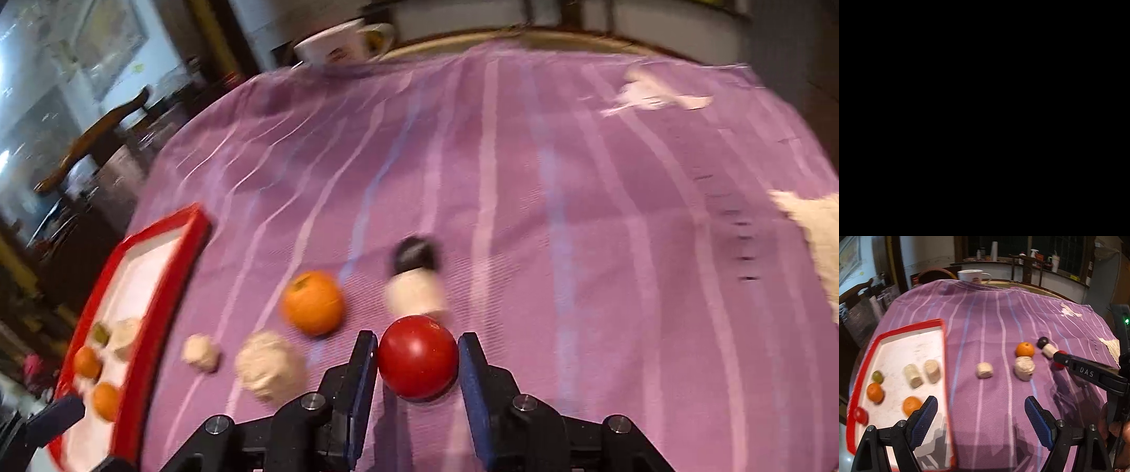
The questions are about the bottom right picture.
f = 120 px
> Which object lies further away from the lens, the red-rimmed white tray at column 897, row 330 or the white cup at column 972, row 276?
white cup
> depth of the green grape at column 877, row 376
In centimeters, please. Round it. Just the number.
17
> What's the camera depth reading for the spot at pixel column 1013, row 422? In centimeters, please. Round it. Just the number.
15
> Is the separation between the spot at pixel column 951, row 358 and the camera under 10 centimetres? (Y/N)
N.
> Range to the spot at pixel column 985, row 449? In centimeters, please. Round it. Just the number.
12
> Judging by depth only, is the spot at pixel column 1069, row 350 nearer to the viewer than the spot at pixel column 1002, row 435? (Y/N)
N.
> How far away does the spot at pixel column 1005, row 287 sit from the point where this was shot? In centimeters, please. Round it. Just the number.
59
